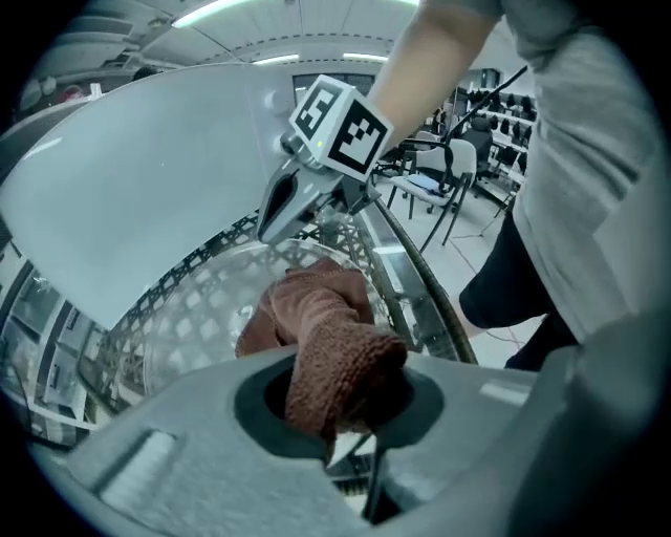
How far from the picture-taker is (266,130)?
0.678ft

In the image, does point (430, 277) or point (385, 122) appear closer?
point (385, 122)

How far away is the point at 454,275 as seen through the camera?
98.7cm

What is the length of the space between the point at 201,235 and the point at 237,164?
13.1 centimetres

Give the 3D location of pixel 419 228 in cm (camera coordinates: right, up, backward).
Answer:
(78.7, 33.9, -134.0)

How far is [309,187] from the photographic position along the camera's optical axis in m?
0.165

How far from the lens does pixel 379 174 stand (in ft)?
7.519

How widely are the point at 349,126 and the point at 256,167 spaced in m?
0.198

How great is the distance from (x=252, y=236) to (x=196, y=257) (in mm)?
110

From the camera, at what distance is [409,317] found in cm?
15.2

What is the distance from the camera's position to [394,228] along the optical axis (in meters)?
0.236

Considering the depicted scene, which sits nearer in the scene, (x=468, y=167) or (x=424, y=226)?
(x=468, y=167)

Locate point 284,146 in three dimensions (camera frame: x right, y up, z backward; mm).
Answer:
(-60, 140, -156)

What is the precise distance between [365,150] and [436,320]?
18.4 cm

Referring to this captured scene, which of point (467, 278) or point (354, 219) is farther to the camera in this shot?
point (467, 278)

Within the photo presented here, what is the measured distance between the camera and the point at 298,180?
0.566 feet

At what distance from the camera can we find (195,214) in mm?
193
